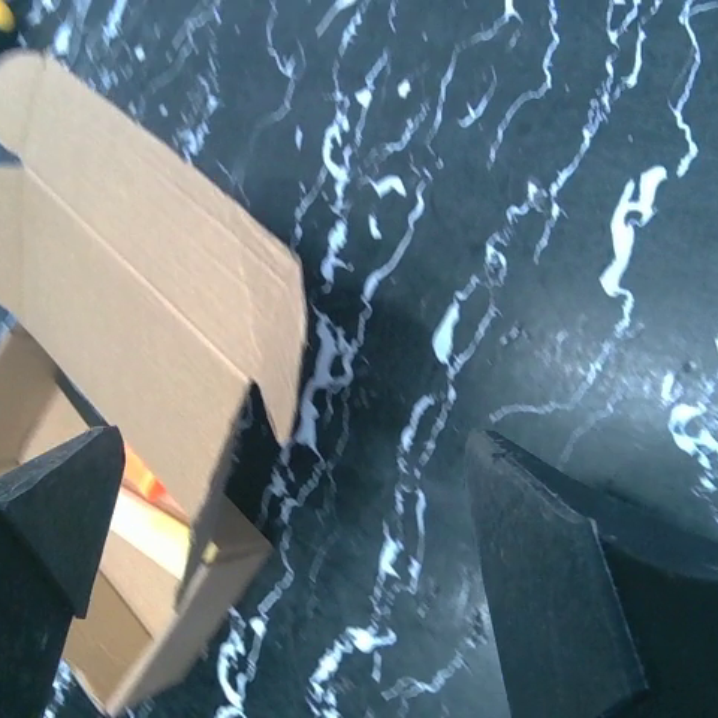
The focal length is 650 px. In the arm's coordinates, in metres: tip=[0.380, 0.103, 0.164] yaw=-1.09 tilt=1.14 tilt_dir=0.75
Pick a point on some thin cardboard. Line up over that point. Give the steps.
Thin cardboard: at (142, 280)
Where the gripper would land: (473, 464)
Offset right in the picture ≈ -0.098 m
Offset up in the picture ≈ 0.070 m
Picture right, in the arm's axes = (cos(yaw), sin(yaw)) = (cos(-1.09), sin(-1.09)) = (0.462, -0.887)
Picture up, in the arm's axes = (-sin(yaw), cos(yaw)) = (0.887, 0.462)
Move = offset right × picture right + offset up × picture up = -0.098 × (0.462, -0.887) + 0.070 × (0.887, 0.462) = (0.017, 0.119) m
New position = tip + move = (0.380, 0.103) + (0.017, 0.119) = (0.397, 0.222) m
Distance to move = √(0.017² + 0.119²) = 0.120 m
Already lined up (within 0.02 m)? 0.120 ≥ 0.02, so no
